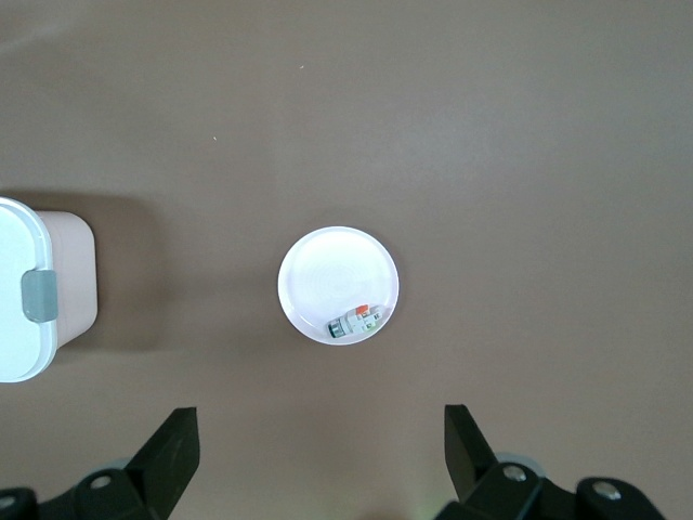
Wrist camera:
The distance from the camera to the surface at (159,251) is 26.0 inches.
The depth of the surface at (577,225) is 24.9 inches.
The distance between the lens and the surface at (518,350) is 26.1 inches.
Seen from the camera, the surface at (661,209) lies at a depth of 24.6 inches.
